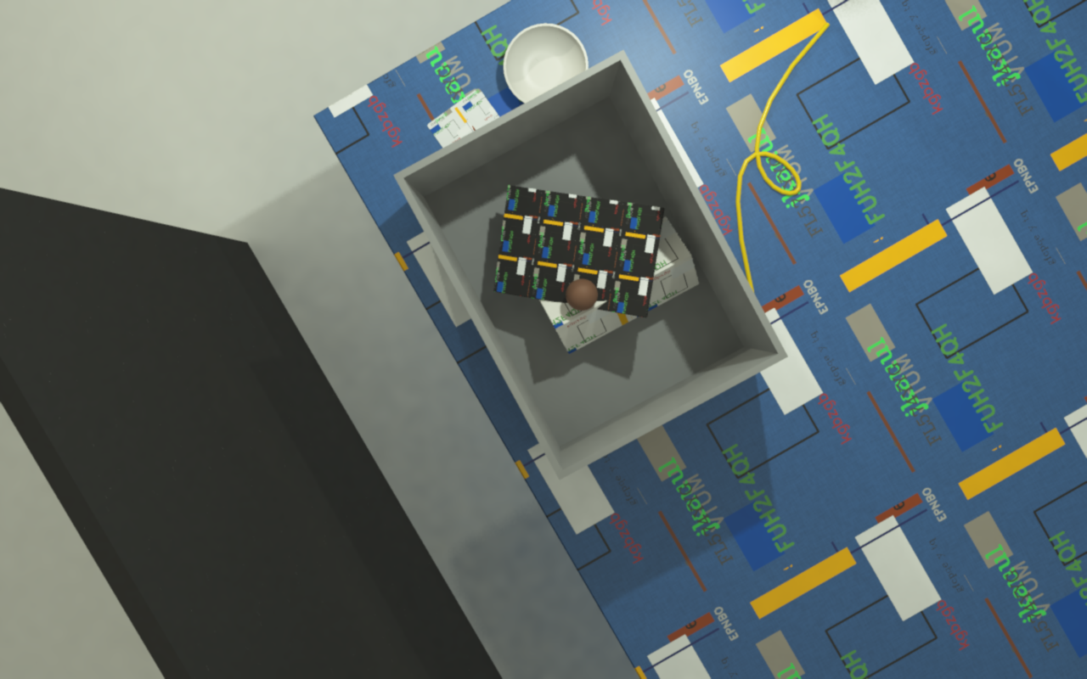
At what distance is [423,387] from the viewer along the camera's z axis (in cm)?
210.4

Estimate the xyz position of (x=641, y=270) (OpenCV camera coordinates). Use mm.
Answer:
(122, -86, 1372)

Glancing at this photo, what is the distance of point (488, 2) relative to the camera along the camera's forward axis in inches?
82.02

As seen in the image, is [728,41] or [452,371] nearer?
[728,41]

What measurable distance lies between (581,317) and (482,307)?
14.4 cm

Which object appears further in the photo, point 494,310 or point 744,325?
point 494,310

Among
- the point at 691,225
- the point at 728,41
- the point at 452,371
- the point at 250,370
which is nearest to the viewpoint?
the point at 691,225

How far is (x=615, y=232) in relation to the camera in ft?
4.516

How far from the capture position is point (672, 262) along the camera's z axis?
1.389 meters

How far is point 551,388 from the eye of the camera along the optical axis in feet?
4.888

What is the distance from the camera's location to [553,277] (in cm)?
140.3

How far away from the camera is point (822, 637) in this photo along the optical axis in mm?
1503

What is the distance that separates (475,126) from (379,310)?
0.696 metres

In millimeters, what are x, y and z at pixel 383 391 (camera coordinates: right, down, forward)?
(-305, 100, 2104)

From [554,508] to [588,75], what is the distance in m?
0.583

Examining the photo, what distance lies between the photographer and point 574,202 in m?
1.387

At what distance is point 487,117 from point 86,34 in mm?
1031
